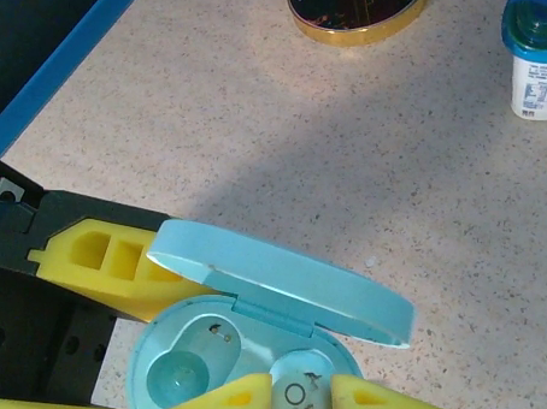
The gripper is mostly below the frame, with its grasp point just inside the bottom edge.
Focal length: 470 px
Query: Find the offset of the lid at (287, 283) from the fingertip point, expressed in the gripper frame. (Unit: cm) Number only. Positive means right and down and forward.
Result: [-0.3, -2.4, 0.5]
